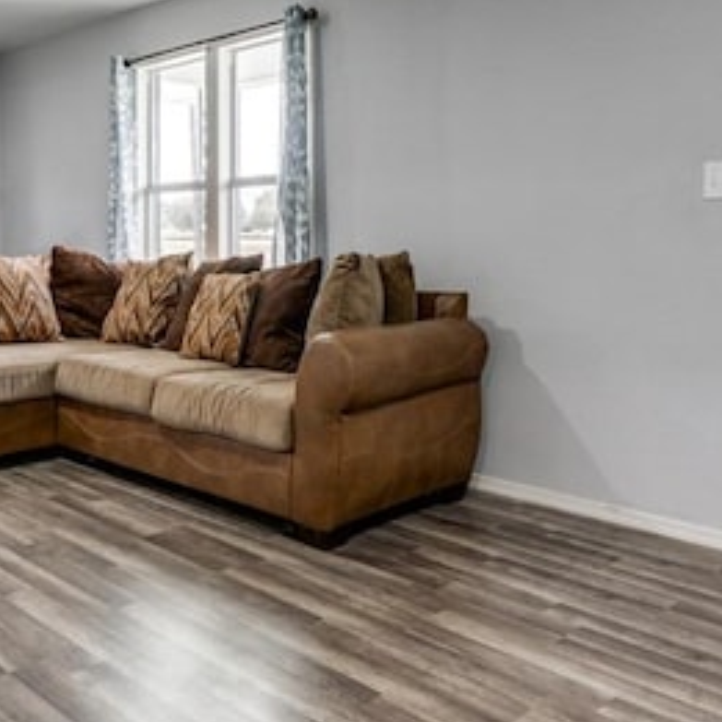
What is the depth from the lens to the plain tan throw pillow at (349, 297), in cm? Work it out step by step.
Edges: (344, 253), (344, 330)
Physical size across the view ≈ 29.1 cm
Apparent size = 330 − 253 = 77 px
Focal length ≈ 870 px
Distance from the camera = focal length × physical size / apparent size = 870 × 29.1 / 77 = 328.8 cm
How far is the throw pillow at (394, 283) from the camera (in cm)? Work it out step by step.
Edges: (394, 252), (403, 324)
Physical size across the view ≈ 29.8 cm
Apparent size = √((403 − 394)² + (324 − 252)²) = 73 px
Distance from the camera = focal length × physical size / apparent size = 870 × 29.8 / 73 = 355.2 cm
